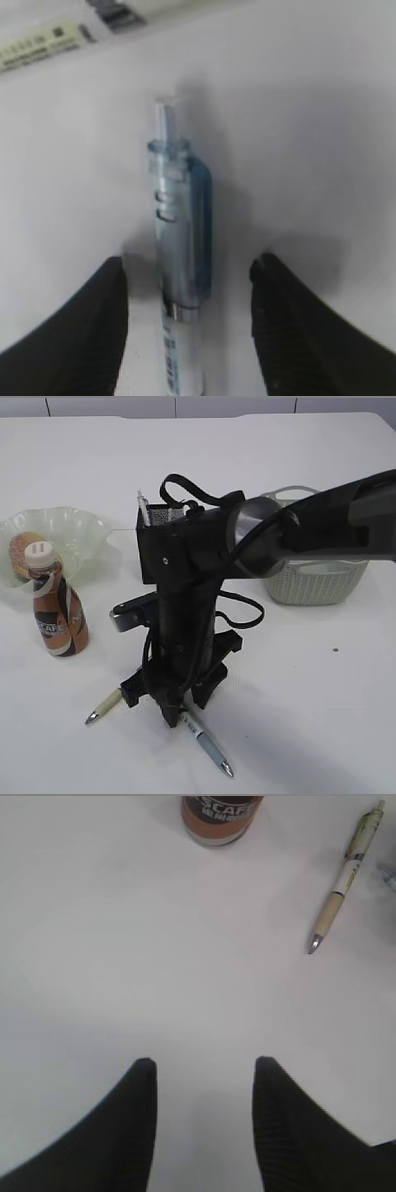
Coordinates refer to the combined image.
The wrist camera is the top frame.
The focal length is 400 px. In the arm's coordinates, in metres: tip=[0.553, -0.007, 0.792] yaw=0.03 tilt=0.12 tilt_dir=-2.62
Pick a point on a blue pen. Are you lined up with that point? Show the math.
Blue pen: pixel (178, 272)
Spot straight below the gripper: (188, 267)
Offset right in the picture ≈ -0.002 m
Offset up in the picture ≈ 0.007 m
Picture right, in the arm's axes = (cos(yaw), sin(yaw)) = (cos(0.03), sin(0.03)) = (1.000, 0.030)
Picture up, in the arm's axes = (-sin(yaw), cos(yaw)) = (-0.030, 1.000)
Move = offset right × picture right + offset up × picture up = -0.002 × (1.000, 0.030) + 0.007 × (-0.030, 1.000) = (-0.002, 0.007) m
New position = tip + move = (0.553, -0.007) + (-0.002, 0.007) = (0.551, 0.000) m
Length of the move = √((-0.002)² + 0.007²) = 0.007 m
Lined up (within 0.02 m)? 0.007 < 0.02, so yes
